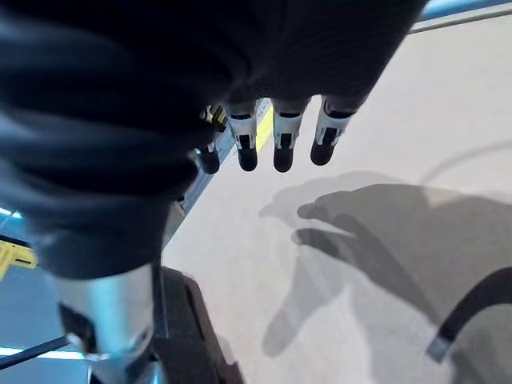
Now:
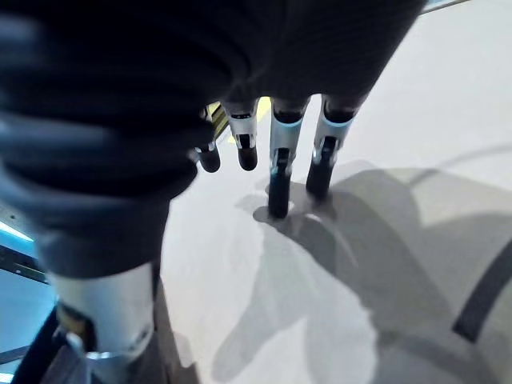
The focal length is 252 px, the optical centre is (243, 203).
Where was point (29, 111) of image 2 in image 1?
on the gripper
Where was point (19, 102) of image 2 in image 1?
on the gripper
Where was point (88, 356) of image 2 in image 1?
on the gripper
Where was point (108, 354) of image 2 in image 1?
on the gripper
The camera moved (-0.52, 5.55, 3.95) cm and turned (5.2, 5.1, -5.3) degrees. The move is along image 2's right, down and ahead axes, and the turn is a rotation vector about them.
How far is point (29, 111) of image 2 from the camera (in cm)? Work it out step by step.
In image 1: it moves with the camera, so can't triangulate
Depth by eye ≈ 5.0 cm
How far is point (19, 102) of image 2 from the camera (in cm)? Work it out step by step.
In image 1: it moves with the camera, so can't triangulate
Depth by eye ≈ 4.8 cm
